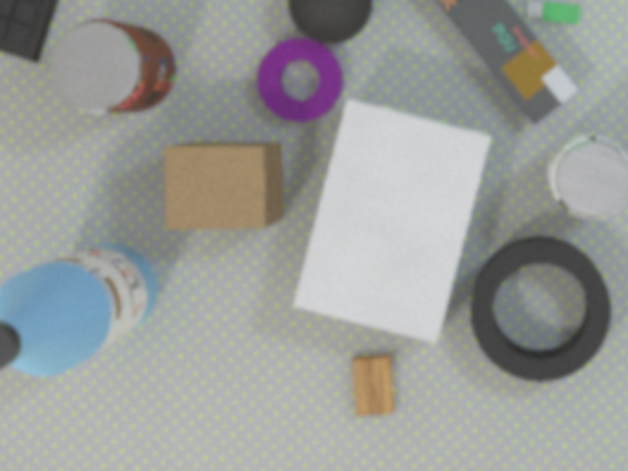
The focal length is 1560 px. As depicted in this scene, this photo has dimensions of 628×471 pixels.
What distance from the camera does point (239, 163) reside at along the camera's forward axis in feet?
3.923

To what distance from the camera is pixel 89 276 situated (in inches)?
45.41

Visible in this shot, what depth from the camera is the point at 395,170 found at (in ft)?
3.935

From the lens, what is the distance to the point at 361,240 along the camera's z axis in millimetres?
1207

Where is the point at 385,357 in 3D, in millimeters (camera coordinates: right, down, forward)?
(58, 99, 1279)

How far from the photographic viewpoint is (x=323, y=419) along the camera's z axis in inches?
51.34

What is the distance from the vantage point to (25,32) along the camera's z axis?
1.288 m

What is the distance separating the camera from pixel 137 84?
1181 mm

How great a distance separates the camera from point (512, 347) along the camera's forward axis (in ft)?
4.079

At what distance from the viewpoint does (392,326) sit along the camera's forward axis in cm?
121.0
